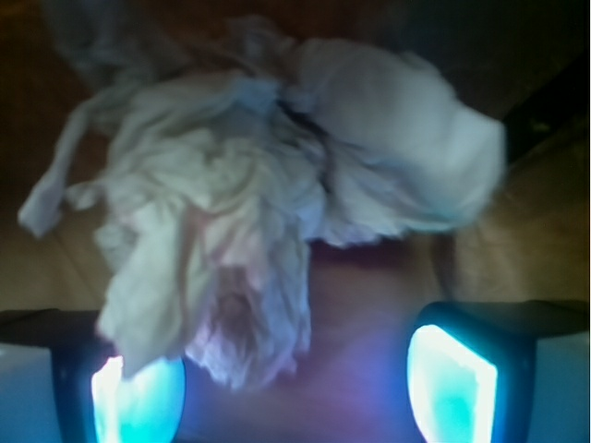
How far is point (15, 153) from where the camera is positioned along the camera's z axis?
3.04 inches

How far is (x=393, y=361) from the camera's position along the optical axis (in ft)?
0.251

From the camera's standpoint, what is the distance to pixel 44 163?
0.077 meters

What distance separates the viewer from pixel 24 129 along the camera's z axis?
7.7 centimetres

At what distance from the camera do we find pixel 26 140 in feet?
0.254
